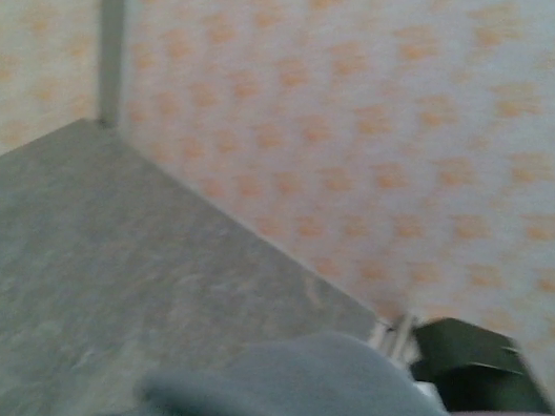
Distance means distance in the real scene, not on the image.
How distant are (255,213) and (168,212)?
177mm

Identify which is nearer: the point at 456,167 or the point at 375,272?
the point at 456,167

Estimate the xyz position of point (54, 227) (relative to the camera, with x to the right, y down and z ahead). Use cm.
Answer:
(-35.5, 3.1, 64.5)

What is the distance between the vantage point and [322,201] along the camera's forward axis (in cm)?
73.5

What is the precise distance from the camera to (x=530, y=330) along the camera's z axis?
662 millimetres

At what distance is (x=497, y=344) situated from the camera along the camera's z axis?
226 millimetres

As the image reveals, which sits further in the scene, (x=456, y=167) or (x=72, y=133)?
(x=72, y=133)

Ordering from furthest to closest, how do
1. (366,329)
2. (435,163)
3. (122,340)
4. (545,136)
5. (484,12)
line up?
(366,329) > (435,163) > (122,340) > (545,136) > (484,12)

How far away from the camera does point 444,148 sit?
0.58 meters

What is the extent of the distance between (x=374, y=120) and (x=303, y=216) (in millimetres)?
237

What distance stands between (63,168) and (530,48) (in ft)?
2.38

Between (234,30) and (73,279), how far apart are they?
0.45 m

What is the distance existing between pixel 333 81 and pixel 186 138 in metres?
0.34

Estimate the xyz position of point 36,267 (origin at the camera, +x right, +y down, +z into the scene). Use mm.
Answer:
(-353, 87, 590)

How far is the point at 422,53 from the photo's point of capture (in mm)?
537

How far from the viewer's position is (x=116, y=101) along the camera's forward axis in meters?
0.84

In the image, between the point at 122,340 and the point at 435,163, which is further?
the point at 435,163

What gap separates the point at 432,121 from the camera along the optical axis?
57.4 cm

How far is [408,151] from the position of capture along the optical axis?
2.010ft

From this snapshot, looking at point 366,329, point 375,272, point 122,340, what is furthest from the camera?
point 375,272

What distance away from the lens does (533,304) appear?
2.088ft

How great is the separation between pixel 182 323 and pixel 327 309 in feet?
0.83

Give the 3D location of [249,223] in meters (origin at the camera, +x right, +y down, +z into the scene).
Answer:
(-0.058, 0.032, 0.853)
